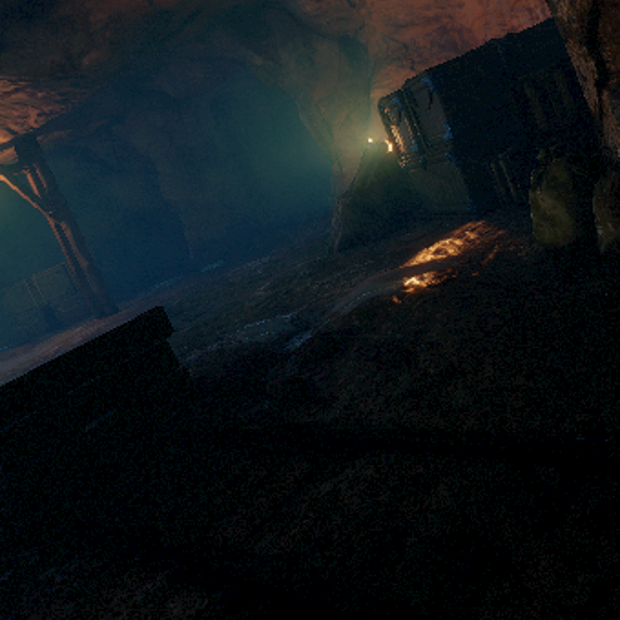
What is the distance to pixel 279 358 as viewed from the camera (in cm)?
457

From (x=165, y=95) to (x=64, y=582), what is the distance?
1529 cm

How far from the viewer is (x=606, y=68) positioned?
2.83 m

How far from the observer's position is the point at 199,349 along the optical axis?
5.57 metres

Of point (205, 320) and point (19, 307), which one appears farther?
point (19, 307)

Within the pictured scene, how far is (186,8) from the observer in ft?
36.1

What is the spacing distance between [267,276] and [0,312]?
14.1m

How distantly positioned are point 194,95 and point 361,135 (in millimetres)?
5684

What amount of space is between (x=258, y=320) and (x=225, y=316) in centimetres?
115

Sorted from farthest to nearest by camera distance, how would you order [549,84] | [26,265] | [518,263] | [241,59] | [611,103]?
[26,265] → [241,59] → [549,84] → [518,263] → [611,103]

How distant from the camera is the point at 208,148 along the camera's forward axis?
18.0m

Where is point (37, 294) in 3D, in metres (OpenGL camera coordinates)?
(-7.78, 0.56, -17.51)

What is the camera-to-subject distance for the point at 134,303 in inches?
624

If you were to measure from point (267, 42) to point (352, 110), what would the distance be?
2452mm

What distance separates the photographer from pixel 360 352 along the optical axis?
384cm

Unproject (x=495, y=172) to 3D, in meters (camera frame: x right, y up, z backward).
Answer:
(2.02, 1.51, -6.08)

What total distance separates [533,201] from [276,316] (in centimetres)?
334

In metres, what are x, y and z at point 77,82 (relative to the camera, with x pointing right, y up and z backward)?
(-4.52, 4.49, -11.34)

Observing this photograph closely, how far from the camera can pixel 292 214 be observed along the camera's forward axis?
19.4 metres

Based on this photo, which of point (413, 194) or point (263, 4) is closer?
point (413, 194)

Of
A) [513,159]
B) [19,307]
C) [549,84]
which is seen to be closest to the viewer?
[549,84]

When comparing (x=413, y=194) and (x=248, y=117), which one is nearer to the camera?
(x=413, y=194)

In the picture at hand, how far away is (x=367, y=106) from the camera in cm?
1295
